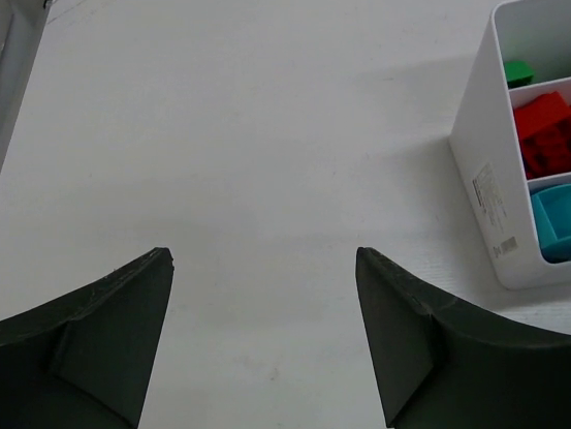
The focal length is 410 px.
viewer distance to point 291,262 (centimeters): 33.1
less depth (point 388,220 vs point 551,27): point 551,27
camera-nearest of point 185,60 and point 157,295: point 157,295
